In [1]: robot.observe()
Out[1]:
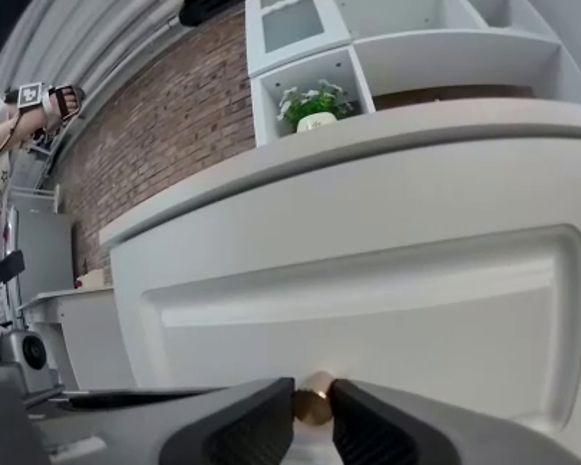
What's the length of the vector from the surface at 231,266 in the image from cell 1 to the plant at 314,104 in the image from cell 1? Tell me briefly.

My estimate is 22.4 inches.

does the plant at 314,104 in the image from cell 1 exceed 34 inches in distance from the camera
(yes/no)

no

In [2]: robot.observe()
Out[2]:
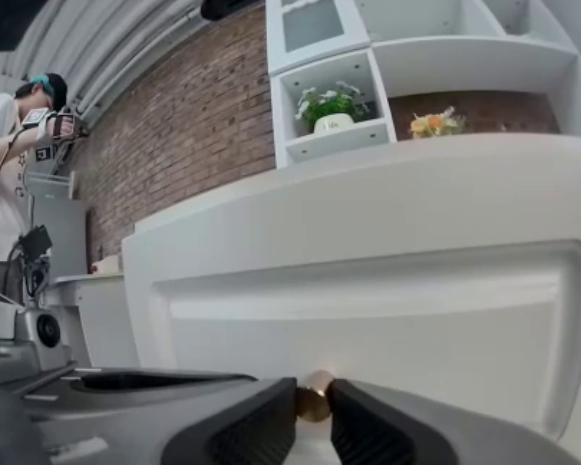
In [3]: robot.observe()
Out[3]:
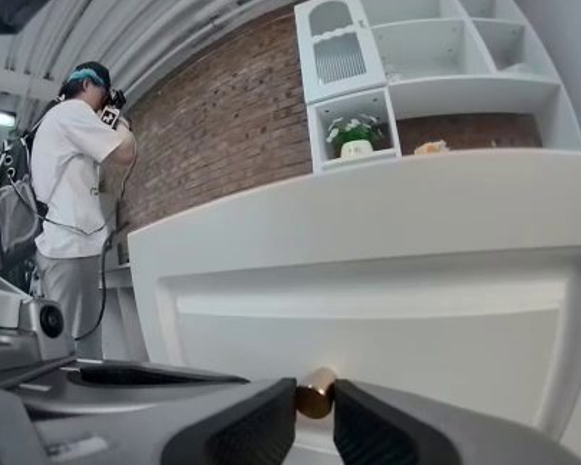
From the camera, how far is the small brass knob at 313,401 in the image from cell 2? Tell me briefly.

Roughly 3.3 inches from the viewpoint.

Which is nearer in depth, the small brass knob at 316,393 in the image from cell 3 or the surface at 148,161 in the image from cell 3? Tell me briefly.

Closer: the small brass knob at 316,393 in the image from cell 3

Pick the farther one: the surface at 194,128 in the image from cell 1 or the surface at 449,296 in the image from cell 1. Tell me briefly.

The surface at 194,128 in the image from cell 1 is the more distant one.

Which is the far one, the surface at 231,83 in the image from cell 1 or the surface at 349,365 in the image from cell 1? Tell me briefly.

It's the surface at 231,83 in the image from cell 1.

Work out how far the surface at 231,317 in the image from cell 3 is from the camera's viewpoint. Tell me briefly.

Depth: 5.0 inches.

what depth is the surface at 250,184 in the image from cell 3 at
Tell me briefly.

It's roughly 49.3 inches from the lens.

